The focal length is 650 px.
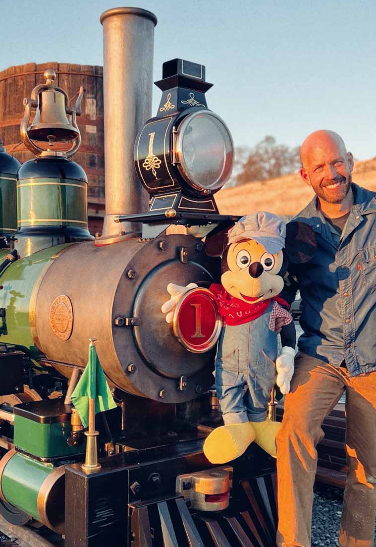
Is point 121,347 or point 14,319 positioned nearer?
point 121,347

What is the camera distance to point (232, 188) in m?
36.0

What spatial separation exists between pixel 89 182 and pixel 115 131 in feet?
23.4

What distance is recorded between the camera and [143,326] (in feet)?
10.1

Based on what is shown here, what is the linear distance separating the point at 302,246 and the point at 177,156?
750 mm

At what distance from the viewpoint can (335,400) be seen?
324cm

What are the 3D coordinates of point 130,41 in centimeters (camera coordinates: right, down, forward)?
(-35, -139, 400)

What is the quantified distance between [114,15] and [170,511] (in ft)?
9.50

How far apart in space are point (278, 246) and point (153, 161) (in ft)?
2.70

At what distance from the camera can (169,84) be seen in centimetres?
343

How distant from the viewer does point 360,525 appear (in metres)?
3.40

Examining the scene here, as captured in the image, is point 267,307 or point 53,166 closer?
point 267,307

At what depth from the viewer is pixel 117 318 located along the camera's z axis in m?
2.99

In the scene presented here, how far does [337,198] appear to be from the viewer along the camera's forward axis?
3.25 meters

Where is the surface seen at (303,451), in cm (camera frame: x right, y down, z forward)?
(55, 84, 303)

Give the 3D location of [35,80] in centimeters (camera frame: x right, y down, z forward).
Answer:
(-271, -344, 1177)

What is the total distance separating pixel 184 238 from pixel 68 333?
79 cm

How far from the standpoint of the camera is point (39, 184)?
458 cm

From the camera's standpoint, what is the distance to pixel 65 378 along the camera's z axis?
396cm

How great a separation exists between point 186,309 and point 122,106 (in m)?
1.55

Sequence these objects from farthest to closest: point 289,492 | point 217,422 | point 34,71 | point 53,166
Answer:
1. point 34,71
2. point 53,166
3. point 217,422
4. point 289,492

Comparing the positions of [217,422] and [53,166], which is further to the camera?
[53,166]

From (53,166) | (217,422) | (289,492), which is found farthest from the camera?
(53,166)
